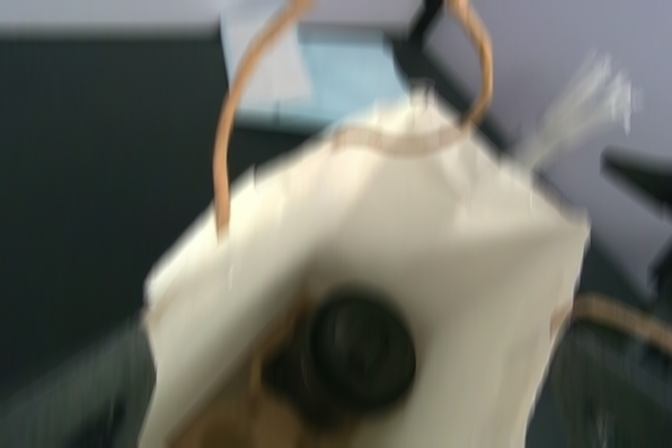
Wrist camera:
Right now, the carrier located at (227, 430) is two hundred seventy-two millimetres from the gripper tips.
